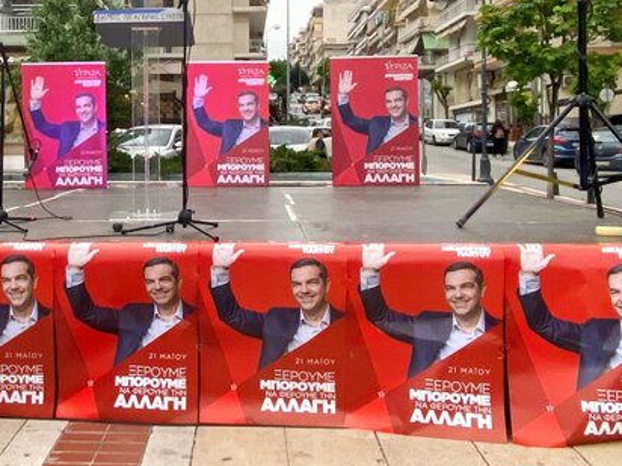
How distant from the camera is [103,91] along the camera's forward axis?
1461 cm

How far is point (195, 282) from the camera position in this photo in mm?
4562

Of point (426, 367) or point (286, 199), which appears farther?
point (286, 199)

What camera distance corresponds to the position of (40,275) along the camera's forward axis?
15.0 ft

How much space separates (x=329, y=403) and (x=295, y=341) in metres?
0.39

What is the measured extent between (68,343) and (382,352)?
175 cm

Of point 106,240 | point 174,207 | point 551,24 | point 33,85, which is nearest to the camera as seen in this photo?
point 106,240

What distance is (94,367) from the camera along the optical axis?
4.59 m

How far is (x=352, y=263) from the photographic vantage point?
456 centimetres

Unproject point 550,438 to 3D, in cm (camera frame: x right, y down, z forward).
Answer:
(122, 105, 448)

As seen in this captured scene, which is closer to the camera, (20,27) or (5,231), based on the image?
(5,231)

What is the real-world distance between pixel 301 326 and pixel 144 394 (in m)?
0.96

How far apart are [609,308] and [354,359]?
53.7 inches

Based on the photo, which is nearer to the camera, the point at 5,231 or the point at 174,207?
the point at 5,231

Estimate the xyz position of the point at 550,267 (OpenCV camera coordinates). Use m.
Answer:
(1.25, 0.18, 4.53)

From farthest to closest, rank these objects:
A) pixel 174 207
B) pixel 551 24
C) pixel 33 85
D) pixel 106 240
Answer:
pixel 551 24, pixel 33 85, pixel 174 207, pixel 106 240

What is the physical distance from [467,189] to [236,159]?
13.6 feet

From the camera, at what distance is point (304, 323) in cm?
456

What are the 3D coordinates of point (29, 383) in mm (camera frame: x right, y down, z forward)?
(-1606, 858, 4606)

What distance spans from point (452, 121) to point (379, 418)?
4755 centimetres

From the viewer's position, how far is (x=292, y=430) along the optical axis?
4561mm

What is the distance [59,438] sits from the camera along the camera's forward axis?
4353 millimetres

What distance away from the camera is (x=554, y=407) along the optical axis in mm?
4504
